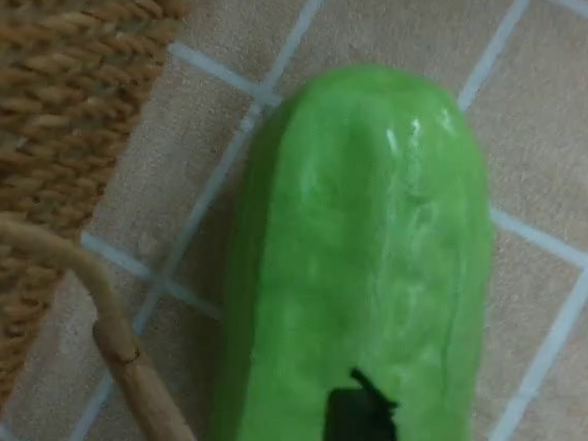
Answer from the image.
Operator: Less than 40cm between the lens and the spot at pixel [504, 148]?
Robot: Yes.
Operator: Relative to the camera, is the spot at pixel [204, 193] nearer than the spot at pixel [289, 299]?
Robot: No.
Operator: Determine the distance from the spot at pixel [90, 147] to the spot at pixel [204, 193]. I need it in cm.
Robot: Roughly 3.3cm.
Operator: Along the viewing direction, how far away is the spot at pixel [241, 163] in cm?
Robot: Roughly 20.6cm.
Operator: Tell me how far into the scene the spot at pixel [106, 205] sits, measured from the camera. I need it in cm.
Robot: Roughly 20.8cm.
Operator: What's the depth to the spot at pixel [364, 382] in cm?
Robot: Roughly 15.4cm.
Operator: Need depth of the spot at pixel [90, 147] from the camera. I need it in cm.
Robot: Roughly 18.1cm.
